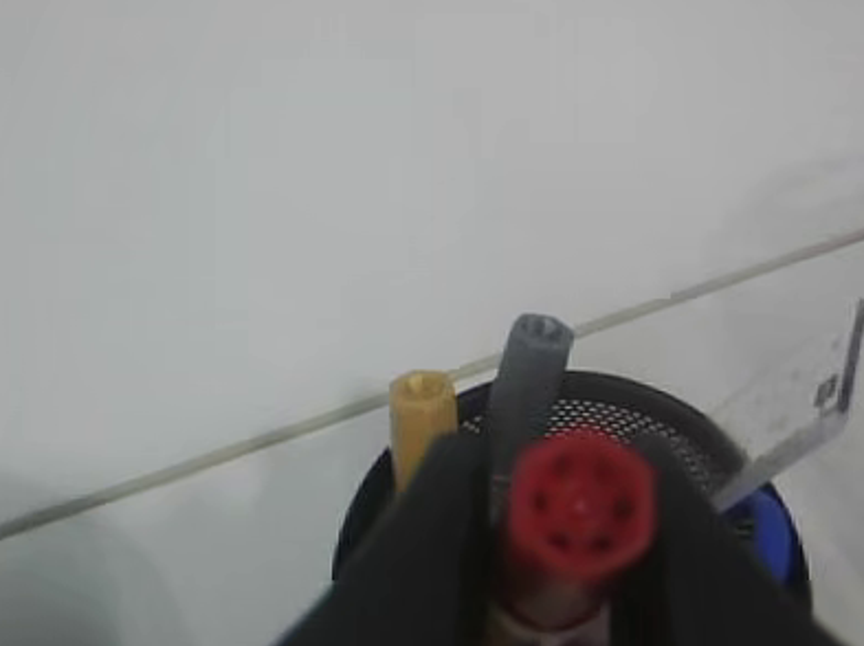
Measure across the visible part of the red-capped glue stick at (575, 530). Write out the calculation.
Real size ≈ 1.3 cm
Edge pixels: (505, 523), (652, 539)
Size in pixels = √((652 − 505)² + (539 − 523)²) = 148 px
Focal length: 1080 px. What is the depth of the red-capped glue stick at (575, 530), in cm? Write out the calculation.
Distance from the camera = focal length × real size ÷ size in pixels = 1080 × 1.3 ÷ 148 = 9.5 cm
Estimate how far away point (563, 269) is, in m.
0.37
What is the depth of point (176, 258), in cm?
36.3
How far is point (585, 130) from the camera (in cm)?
41.3
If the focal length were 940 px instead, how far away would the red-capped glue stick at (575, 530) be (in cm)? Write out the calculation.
Distance from the camera = focal length × real size ÷ size in pixels = 940 × 1.3 ÷ 148 = 8.3 cm
